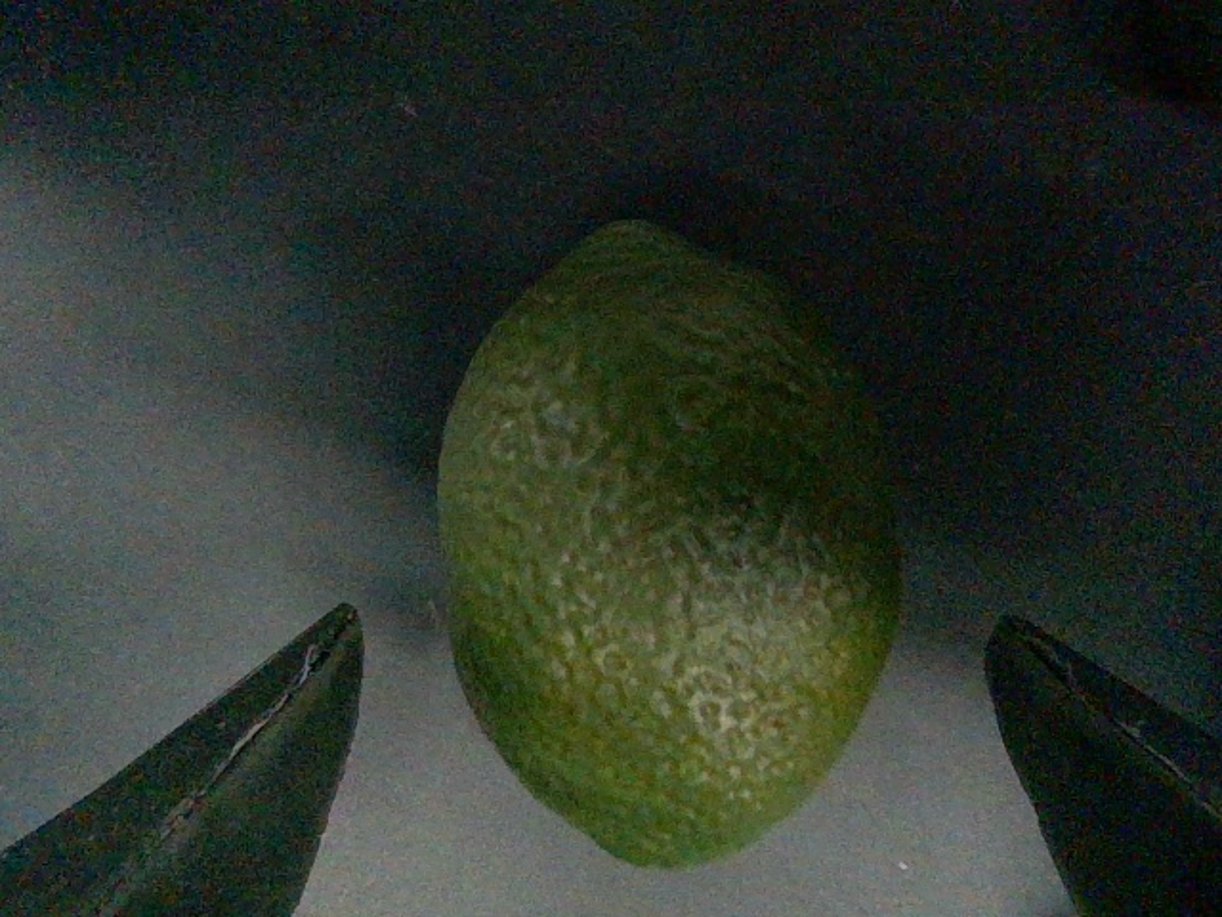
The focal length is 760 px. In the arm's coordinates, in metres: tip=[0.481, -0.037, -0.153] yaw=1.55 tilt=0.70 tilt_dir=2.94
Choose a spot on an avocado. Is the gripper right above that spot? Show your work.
Avocado: at (669, 553)
Going straight down, the gripper lands at: (671, 638)
Error right in the picture: about -0.005 m
Error up in the picture: about 0.010 m
Picture right, in the arm's axes = (cos(yaw), sin(yaw)) = (cos(1.55), sin(1.55)) = (0.021, 1.000)
Picture up, in the arm's axes = (-sin(yaw), cos(yaw)) = (-1.000, 0.021)
Move = error right * picture right + error up * picture up = -0.005 * (0.021, 1.000) + 0.010 * (-1.000, 0.021) = (-0.010, -0.005) m
New position = tip + move = (0.481, -0.037) + (-0.010, -0.005) = (0.471, -0.042) m
Distance to move = sqrt((-0.010)^2 + (-0.005)^2) = 0.011 m
Lined up (within 0.02 m)? 0.011 < 0.02, so yes
